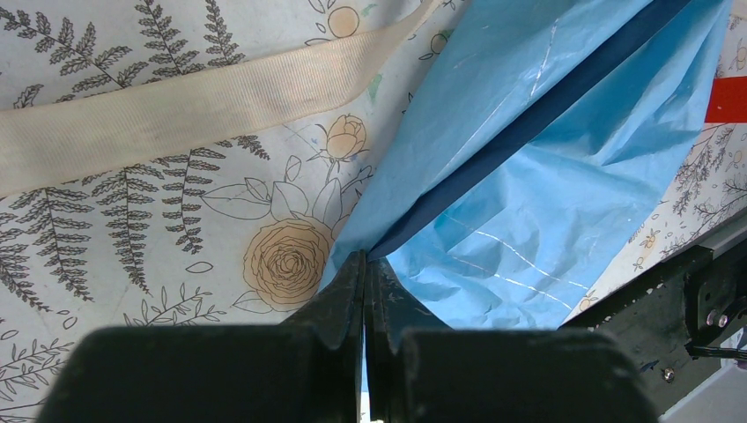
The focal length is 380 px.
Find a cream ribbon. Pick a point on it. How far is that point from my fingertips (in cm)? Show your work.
Where the fingertips would meet: pixel (369, 263), depth ~ 14.9 cm
Cream ribbon: pixel (70, 140), depth ~ 12.2 cm
Forward = object depth - fingertip depth = 12.2 - 14.9 = -2.7 cm
Right of the fingertips ~ -9.7 cm
Down from the fingertips ~ -4.3 cm
Total distance = sqrt(forward**2 + right**2 + down**2) = sqrt((-2.7)**2 + (-9.7)**2 + (-4.3)**2) = 10.9 cm
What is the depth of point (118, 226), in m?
0.132
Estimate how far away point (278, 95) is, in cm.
14.3
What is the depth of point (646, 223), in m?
0.243
